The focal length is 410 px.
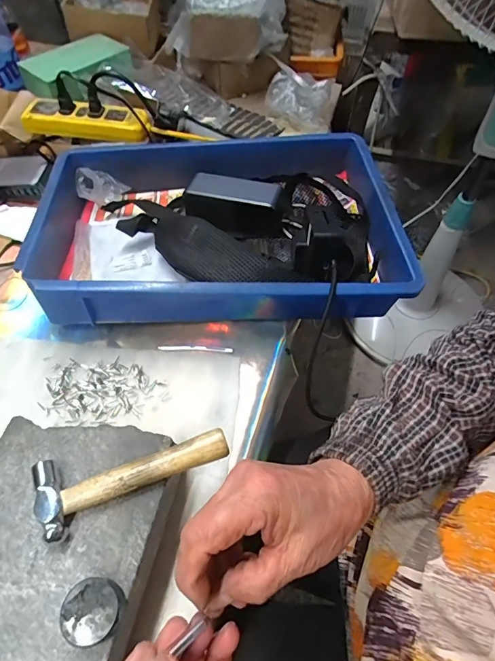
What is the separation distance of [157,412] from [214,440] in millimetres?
111

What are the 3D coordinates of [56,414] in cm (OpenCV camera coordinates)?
(-20.0, 8.7, 42.4)

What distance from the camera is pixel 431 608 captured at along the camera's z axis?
254mm

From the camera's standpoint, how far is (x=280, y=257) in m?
0.548

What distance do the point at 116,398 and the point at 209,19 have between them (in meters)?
0.656

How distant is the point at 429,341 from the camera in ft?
3.610

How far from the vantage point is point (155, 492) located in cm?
33.0

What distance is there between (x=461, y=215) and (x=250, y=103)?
18.55 inches

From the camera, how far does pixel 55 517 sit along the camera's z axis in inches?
12.02

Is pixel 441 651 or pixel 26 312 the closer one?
pixel 441 651

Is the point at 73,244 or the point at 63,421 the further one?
the point at 73,244

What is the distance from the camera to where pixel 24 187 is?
585 millimetres

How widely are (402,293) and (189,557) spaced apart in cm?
33.6

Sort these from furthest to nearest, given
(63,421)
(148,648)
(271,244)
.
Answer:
(271,244), (63,421), (148,648)

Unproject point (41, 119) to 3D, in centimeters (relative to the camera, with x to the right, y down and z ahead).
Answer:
(-29.7, -30.4, 58.1)

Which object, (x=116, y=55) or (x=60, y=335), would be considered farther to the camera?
(x=116, y=55)

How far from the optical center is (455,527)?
0.266 metres

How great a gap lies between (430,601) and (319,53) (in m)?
1.084

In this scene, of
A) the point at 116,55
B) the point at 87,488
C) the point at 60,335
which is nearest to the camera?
the point at 87,488

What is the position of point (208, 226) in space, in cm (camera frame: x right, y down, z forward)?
(-4.9, -13.1, 51.1)

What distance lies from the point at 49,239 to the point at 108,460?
11.01 inches

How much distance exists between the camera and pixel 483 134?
2.121 feet

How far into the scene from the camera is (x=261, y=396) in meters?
0.437
